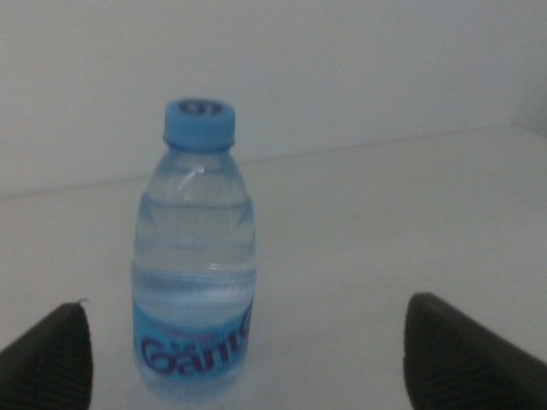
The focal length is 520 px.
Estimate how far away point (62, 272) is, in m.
0.38
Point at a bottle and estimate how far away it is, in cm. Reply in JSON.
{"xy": [203, 187], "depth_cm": 22.4}
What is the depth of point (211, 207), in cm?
22.9
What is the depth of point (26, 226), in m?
0.43
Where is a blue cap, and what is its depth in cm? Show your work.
Pixel: (198, 119)
Edges: (199, 99), (199, 150)
Size in the image = 150 − 99 = 51 px
Real size ≈ 2.2 cm
Distance from the camera = focal length × real size / size in the image = 520 × 2.2 / 51 = 22.4 cm
